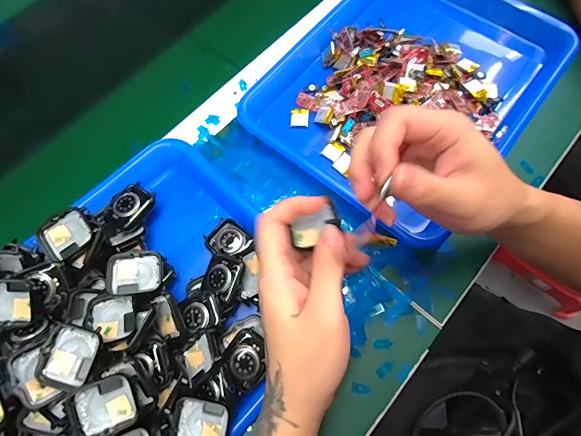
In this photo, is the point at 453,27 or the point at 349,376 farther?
the point at 453,27

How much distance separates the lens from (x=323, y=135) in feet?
1.254

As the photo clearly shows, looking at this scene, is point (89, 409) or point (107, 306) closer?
point (89, 409)

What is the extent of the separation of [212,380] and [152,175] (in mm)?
200

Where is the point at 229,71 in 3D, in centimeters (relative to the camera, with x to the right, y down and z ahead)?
(-7.3, -17.6, 42.7)

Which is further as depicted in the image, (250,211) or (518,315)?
(518,315)

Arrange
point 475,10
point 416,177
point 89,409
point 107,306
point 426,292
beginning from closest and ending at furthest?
point 416,177, point 89,409, point 107,306, point 426,292, point 475,10

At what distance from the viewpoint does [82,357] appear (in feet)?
0.863

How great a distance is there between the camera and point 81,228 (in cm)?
30.1

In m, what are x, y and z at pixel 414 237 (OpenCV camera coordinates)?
(0.112, 0.018, 0.322)

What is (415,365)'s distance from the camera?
309 millimetres

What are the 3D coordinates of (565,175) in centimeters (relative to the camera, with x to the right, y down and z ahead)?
(49.3, -7.5, 63.6)

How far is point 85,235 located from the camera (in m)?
0.300

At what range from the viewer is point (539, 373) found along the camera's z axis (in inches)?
15.52

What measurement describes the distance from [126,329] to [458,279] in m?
0.294

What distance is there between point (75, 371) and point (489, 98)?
18.42 inches

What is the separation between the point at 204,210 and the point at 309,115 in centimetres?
15.2

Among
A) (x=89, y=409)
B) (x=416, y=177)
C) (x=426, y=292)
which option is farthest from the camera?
(x=426, y=292)

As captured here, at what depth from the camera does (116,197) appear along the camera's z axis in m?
0.336

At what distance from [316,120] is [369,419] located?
0.288 meters

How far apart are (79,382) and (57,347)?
1.22 inches

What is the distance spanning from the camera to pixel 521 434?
1.220ft

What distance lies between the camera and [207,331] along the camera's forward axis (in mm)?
275
